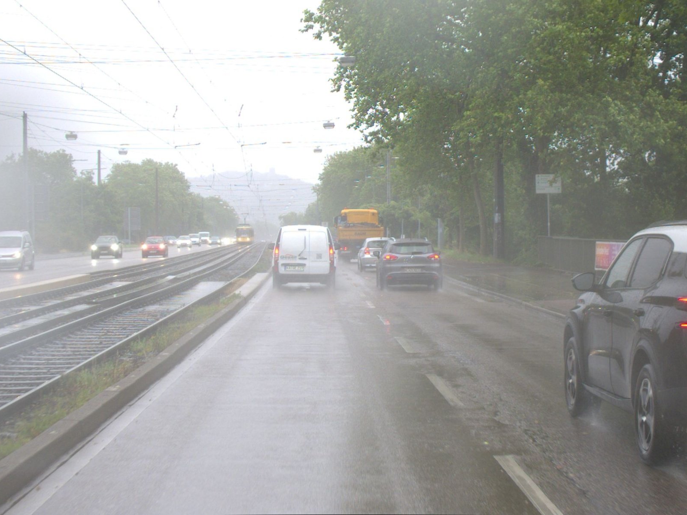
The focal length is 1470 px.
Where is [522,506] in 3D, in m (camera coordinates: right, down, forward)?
(1.00, 1.38, 8.20)

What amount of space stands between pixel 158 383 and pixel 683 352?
7.07 metres

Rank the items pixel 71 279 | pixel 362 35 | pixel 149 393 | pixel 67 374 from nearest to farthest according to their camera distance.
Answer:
pixel 149 393 < pixel 67 374 < pixel 71 279 < pixel 362 35

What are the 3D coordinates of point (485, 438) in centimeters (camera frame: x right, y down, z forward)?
(105, 133, 1088)

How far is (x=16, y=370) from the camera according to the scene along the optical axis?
18.5m

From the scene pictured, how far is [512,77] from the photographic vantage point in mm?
52885

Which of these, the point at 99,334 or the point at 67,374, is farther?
the point at 99,334

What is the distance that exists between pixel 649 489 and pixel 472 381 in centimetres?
663

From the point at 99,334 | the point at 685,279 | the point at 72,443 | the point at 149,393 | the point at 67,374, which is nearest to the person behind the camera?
the point at 685,279

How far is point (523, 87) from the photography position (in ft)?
171

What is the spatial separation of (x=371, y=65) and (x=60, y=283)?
2140cm

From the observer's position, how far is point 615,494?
8.43 metres

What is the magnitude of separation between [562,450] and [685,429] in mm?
1739

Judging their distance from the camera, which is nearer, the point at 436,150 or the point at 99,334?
the point at 99,334

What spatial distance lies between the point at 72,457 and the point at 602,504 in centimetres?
358

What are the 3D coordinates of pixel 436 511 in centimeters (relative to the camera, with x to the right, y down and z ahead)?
(51, 139, 809)

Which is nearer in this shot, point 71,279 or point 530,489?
point 530,489

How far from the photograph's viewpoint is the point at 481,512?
796 centimetres

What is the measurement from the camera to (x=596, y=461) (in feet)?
32.6

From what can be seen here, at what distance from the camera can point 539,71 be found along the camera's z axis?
53011mm

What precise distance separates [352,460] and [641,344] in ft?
7.24

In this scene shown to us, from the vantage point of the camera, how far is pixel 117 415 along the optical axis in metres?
12.0

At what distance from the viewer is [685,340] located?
850cm
